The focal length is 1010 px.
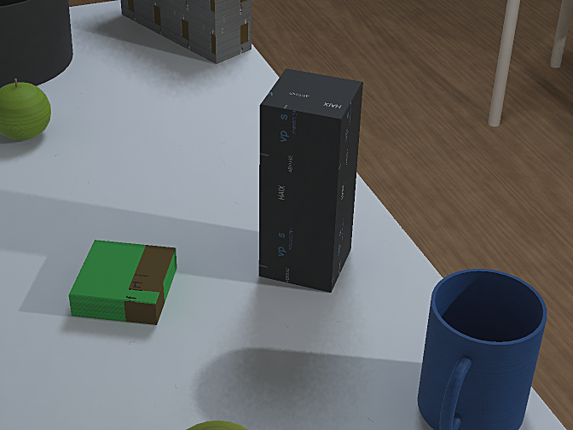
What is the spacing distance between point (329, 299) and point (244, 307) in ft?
0.27

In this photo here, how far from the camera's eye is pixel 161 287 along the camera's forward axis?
925 mm

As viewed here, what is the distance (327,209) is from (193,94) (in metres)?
0.42

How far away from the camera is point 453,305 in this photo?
0.83m

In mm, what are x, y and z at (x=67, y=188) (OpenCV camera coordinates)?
(-238, -28, 1094)

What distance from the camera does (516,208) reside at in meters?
2.18

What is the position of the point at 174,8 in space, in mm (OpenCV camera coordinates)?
(-150, -276, 1351)

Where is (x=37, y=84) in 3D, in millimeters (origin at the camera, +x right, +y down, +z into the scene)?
(-315, -165, 1278)

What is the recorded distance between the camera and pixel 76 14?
1.45m

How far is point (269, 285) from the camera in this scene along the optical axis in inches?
38.19

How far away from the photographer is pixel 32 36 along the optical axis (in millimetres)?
1238

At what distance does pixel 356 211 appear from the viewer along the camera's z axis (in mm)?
1071

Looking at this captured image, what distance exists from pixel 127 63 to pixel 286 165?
1.670 ft

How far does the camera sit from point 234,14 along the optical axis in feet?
4.32

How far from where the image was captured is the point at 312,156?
880mm
